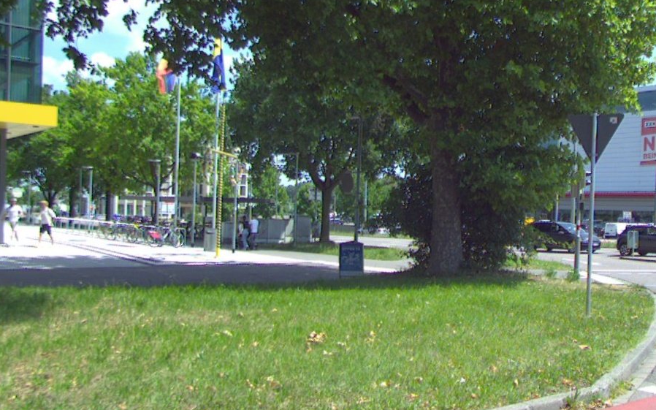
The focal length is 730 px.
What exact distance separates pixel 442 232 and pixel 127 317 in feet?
31.1

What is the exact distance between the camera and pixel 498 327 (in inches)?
342

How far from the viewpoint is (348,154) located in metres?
38.0

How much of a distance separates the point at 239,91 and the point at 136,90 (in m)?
20.4

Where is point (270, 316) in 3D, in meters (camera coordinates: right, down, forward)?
(-0.65, 1.24, 8.42)

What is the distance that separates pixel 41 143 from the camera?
67895 mm

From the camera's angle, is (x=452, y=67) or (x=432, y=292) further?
(x=452, y=67)

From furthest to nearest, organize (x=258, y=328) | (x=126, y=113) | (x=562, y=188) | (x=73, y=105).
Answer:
1. (x=73, y=105)
2. (x=126, y=113)
3. (x=562, y=188)
4. (x=258, y=328)

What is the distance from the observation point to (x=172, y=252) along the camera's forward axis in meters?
28.9

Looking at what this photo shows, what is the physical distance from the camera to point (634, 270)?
24421mm

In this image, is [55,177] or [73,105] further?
[55,177]

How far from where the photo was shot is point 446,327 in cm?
833

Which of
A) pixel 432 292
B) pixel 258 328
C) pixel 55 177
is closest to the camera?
pixel 258 328

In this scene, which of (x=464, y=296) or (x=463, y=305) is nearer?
(x=463, y=305)

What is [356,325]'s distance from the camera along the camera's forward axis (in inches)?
311

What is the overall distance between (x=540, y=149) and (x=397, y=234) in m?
3.97

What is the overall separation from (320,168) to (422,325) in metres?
32.5

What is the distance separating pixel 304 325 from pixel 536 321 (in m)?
3.28

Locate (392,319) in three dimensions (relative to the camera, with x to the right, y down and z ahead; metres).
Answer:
(0.77, 1.29, 8.44)

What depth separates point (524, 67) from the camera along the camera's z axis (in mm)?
13859

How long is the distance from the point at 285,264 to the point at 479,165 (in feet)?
35.6

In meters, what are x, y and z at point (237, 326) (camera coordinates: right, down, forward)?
(-0.96, 1.26, 7.85)

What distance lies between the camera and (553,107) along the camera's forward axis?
16.3m
